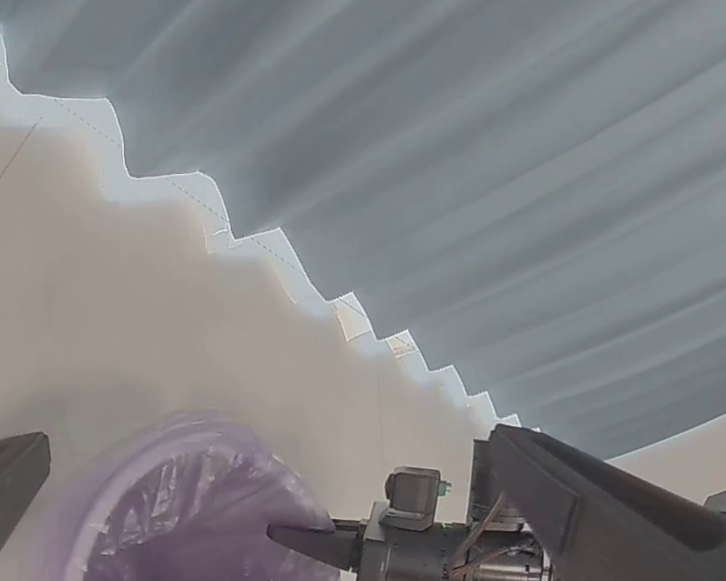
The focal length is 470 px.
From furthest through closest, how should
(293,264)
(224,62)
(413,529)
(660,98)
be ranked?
(293,264)
(660,98)
(224,62)
(413,529)

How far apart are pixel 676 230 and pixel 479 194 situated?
458mm

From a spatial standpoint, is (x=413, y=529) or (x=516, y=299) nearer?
(x=413, y=529)

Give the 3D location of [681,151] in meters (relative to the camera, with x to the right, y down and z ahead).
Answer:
(0.526, -0.199, 0.692)

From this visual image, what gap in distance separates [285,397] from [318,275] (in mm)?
235

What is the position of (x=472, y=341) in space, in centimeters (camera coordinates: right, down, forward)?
(24.9, 11.7, 110.1)

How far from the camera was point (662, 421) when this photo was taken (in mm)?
1592

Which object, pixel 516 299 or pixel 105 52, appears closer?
pixel 105 52

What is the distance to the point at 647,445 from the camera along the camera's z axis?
181.5 centimetres

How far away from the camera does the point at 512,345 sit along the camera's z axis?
44.82 inches

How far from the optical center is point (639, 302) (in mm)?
1019

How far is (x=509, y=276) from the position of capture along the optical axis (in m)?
0.870

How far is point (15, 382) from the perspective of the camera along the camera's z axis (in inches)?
16.02

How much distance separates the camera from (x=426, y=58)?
1.876 feet

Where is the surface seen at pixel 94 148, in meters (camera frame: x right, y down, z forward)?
(-0.385, -0.198, 0.588)

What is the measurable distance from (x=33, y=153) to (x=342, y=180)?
1.410 ft

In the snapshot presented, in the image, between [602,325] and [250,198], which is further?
[602,325]

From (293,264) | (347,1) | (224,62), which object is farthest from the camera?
(293,264)

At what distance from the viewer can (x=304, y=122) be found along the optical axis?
659 mm

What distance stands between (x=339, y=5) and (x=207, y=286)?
0.449m

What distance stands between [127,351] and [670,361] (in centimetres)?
132.8

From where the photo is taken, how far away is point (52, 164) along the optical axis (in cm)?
51.9

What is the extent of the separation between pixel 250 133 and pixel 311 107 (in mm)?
102
